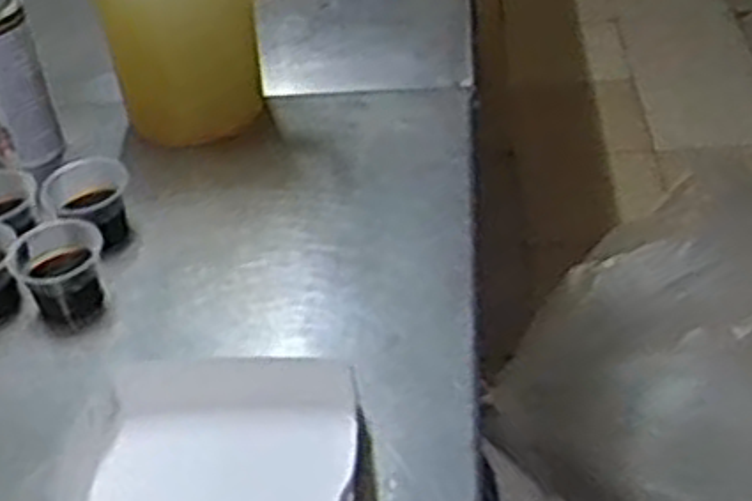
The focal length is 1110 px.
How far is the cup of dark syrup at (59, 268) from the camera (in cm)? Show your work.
Endpoints: (61, 219), (61, 329)
Real span ≈ 8.8 cm
Span in pixels = 329 − 219 = 110 px
Distance = focal length × real span ÷ span in pixels = 1110 × 8.8 ÷ 110 = 88.8 cm
